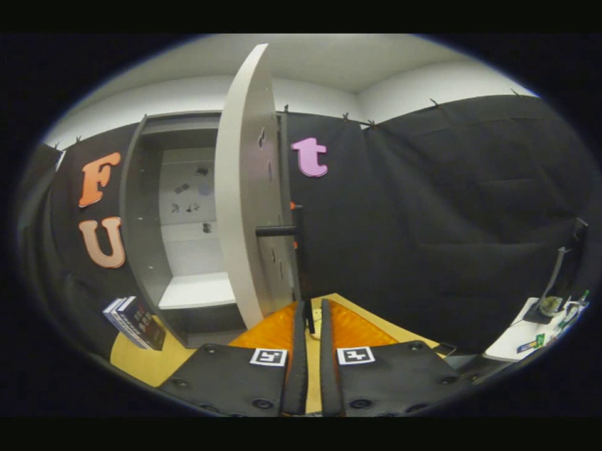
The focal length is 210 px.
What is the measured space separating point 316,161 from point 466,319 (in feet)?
4.53

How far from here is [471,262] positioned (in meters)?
0.78

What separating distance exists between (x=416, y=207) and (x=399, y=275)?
1.609 feet

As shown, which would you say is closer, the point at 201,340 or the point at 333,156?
the point at 201,340

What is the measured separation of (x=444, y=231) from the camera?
0.91 m

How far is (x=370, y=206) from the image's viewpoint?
1.24 meters

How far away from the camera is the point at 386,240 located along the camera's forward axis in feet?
3.97

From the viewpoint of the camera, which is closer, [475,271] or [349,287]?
[475,271]

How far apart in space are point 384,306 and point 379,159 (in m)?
1.14

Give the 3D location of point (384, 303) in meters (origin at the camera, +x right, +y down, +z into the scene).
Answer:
(0.565, 0.607, 1.221)

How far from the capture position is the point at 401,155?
1091mm

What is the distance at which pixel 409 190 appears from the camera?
1.06m

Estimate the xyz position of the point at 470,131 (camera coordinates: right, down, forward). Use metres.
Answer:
(0.882, -0.597, 0.690)

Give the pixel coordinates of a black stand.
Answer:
(559, 269)

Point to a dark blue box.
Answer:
[134, 322]

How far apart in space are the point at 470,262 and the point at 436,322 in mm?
486

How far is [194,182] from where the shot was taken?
0.71 meters

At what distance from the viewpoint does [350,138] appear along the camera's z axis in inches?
47.34

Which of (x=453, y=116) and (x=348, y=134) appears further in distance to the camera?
(x=348, y=134)
